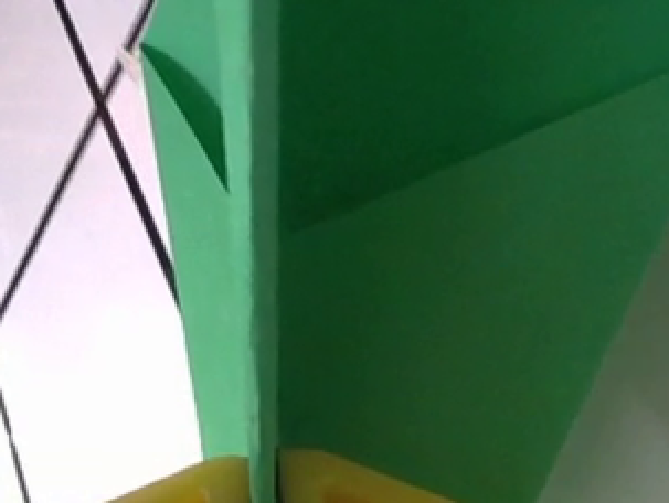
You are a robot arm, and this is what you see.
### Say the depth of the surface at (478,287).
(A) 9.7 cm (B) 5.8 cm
(A)

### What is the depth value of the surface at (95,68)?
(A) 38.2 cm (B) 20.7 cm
(B)

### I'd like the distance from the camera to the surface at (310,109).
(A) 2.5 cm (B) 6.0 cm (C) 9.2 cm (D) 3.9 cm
(C)

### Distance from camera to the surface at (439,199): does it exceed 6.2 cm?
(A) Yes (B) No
(A)

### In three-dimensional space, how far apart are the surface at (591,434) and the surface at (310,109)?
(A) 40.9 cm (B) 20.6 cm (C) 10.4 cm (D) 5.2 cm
(D)

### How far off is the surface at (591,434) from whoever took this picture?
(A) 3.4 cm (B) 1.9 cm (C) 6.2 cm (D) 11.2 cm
(D)

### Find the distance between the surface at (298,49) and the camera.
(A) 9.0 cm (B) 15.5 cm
(A)

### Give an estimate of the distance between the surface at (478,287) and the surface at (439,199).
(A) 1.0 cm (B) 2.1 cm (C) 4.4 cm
(A)

